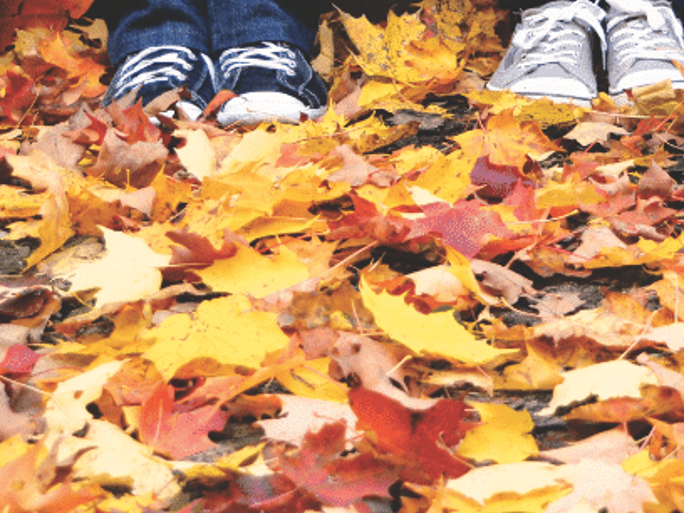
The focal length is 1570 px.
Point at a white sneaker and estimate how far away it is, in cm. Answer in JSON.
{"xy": [552, 54], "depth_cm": 159.1}
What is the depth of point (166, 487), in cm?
91.8
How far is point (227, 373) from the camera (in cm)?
100.9
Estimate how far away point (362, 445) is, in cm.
92.2
